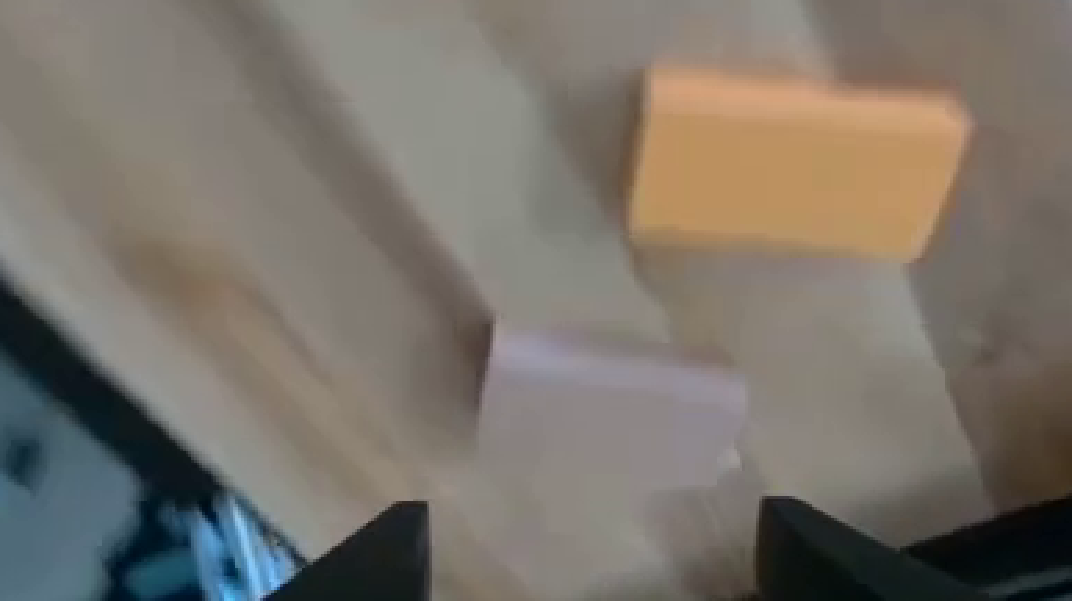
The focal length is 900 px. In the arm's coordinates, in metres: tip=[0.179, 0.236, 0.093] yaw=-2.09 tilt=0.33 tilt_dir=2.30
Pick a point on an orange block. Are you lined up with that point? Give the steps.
Orange block: pixel (796, 159)
Going straight down, the gripper lands at: (622, 179)
Gap right in the image ≈ 0.034 m
Gap up in the image ≈ 0.008 m
Image right, in the arm's axes = (cos(yaw), sin(yaw)) = (cos(-2.09), sin(-2.09)) = (-0.496, -0.868)
Image up, in the arm's axes = (-sin(yaw), cos(yaw)) = (0.868, -0.496)
Move = gap right × image right + gap up × image up = 0.034 × (-0.496, -0.868) + 0.008 × (0.868, -0.496) = (-0.010, -0.033) m
New position = tip + move = (0.179, 0.236) + (-0.010, -0.033) = (0.169, 0.203) m
Distance to move = √((-0.010)² + (-0.033)²) = 0.034 m
Lined up (within 0.02 m)? 0.034 ≥ 0.02, so no
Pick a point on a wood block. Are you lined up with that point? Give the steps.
Wood block: pixel (610, 405)
Going straight down, the gripper lands at: (622, 179)
Gap right in the image ≈ 0.001 m
Gap up in the image ≈ -0.067 m
Image right, in the arm's axes = (cos(yaw), sin(yaw)) = (cos(-2.09), sin(-2.09)) = (-0.496, -0.868)
Image up, in the arm's axes = (-sin(yaw), cos(yaw)) = (0.868, -0.496)
Move = gap right × image right + gap up × image up = 0.001 × (-0.496, -0.868) + (-0.067) × (0.868, -0.496) = (-0.059, 0.032) m
New position = tip + move = (0.179, 0.236) + (-0.059, 0.032) = (0.120, 0.268) m
Distance to move = √((-0.059)² + 0.032²) = 0.067 m
Lined up (within 0.02 m)? 0.067 ≥ 0.02, so no
